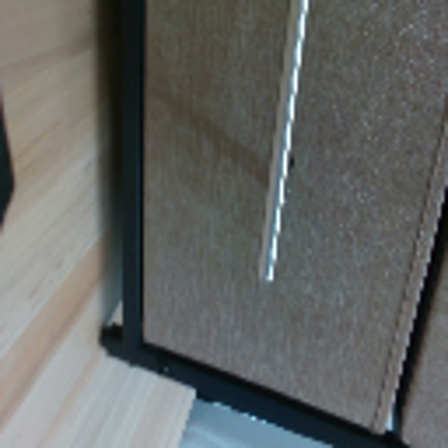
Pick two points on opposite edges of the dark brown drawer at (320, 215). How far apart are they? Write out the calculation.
Actual size ≈ 18.5 cm
Opposite edges: (145, 215), (418, 215)
Apparent size = 418 - 145 = 273 px
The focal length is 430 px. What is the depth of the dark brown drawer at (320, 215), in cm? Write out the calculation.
Depth = focal length · actual size / apparent size = 430 · 18.5 / 273 = 29.1 cm
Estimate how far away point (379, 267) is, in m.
0.287
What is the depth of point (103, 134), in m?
0.315
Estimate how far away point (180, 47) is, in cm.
27.9
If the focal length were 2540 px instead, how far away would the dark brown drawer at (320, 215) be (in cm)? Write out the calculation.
Depth = focal length · actual size / apparent size = 2540 · 18.5 / 273 = 172.1 cm
